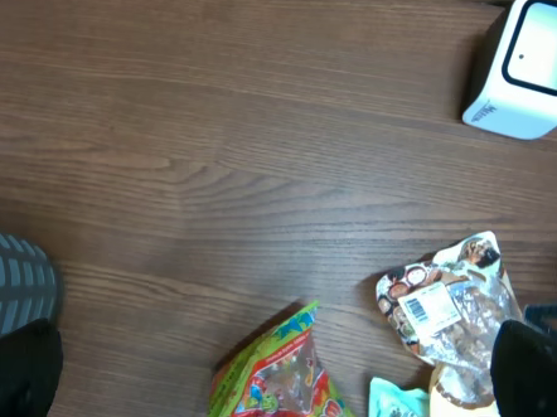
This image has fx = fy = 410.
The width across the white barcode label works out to 0.05 meters.
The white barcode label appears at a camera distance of 0.38 meters.
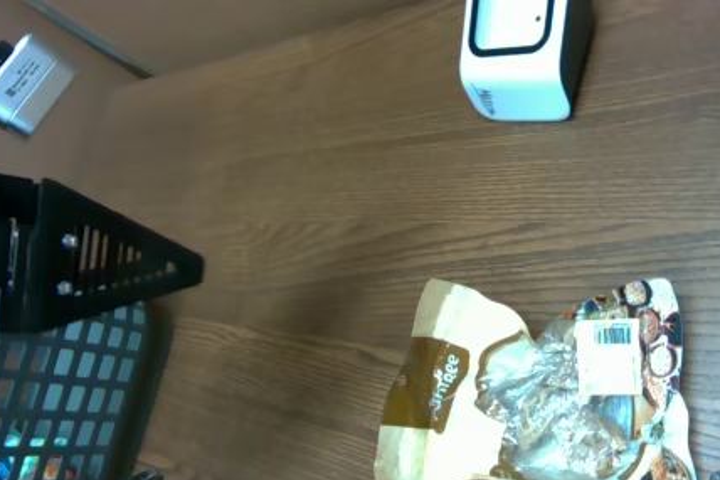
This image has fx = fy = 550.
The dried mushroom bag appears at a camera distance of 0.37 meters.
